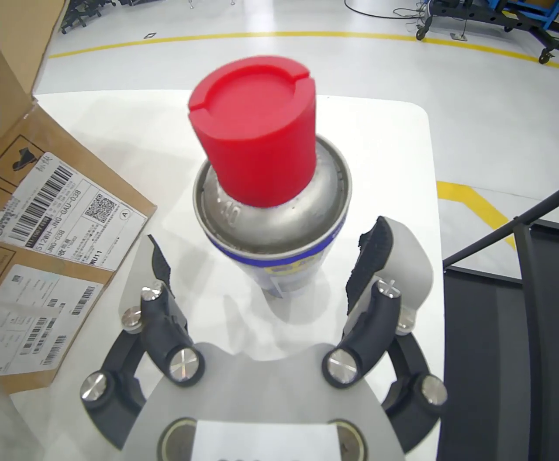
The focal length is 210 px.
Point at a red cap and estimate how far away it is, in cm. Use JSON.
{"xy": [236, 135], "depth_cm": 4.7}
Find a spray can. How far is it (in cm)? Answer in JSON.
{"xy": [255, 144], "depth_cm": 4.7}
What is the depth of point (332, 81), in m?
1.368
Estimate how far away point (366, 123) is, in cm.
29.5
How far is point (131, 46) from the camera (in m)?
2.035
